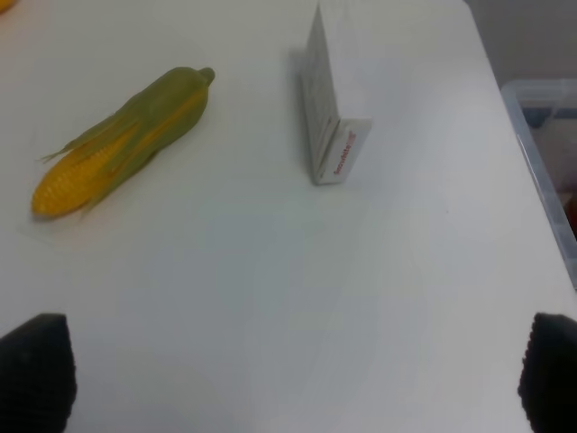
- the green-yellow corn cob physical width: 4.7 centimeters.
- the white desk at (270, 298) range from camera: 41.5 centimeters.
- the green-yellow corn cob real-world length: 19.5 centimeters.
